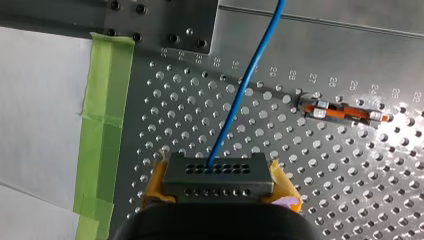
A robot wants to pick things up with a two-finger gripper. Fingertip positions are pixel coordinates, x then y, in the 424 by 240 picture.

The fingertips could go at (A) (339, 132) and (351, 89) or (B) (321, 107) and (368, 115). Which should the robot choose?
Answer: A

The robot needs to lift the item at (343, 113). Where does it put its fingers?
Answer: [[328, 134], [340, 84]]

